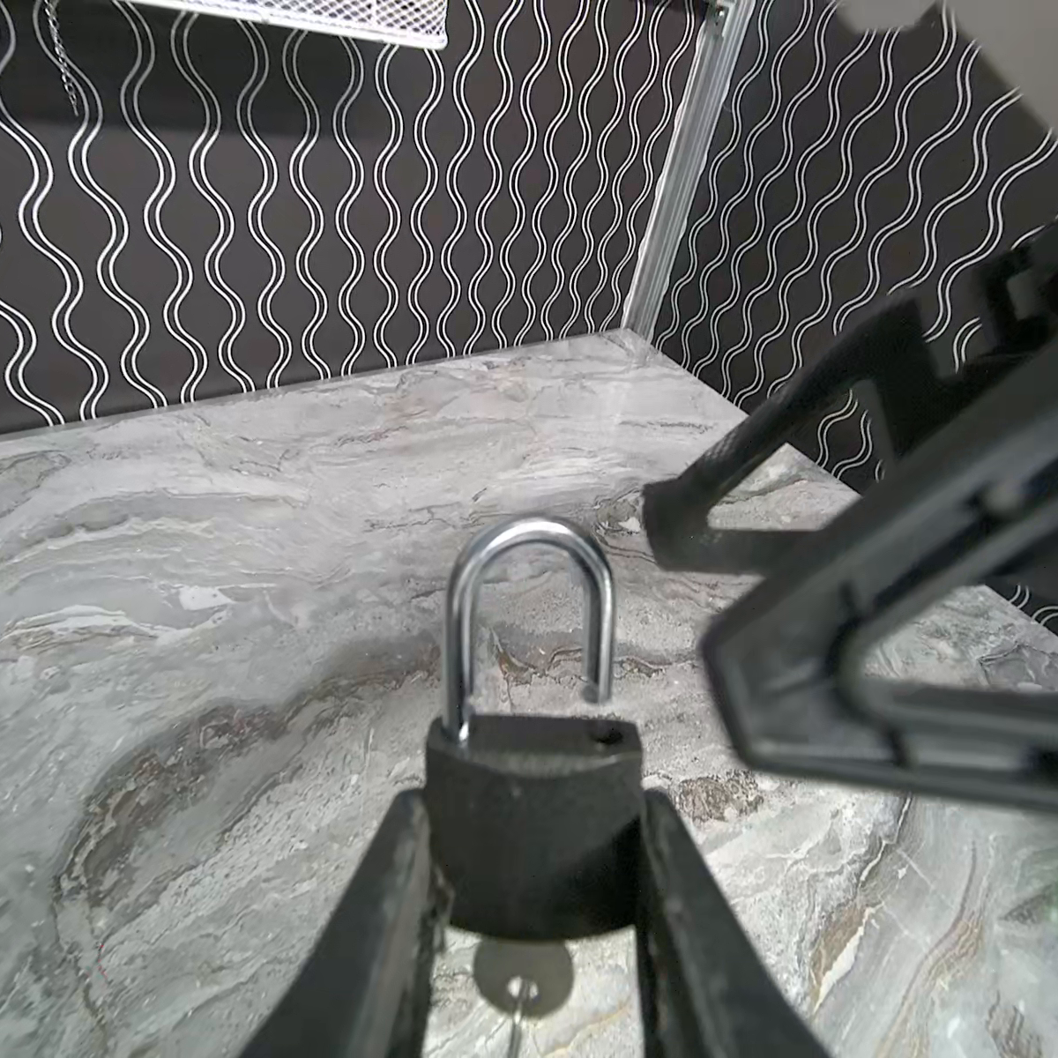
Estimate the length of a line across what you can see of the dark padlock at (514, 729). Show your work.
True span ~ 3.1 cm
Edges: (431, 729), (635, 729)
Apparent span = 635 - 431 = 204 px
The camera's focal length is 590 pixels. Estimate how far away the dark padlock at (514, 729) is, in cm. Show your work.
Depth = focal length * true span / apparent span = 590 * 3.1 / 204 = 9.0 cm
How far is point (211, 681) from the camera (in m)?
0.370
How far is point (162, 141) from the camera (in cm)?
47.8
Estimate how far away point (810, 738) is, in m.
0.061
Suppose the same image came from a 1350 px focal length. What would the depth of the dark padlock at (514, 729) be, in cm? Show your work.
Depth = focal length * true span / apparent span = 1350 * 3.1 / 204 = 20.5 cm
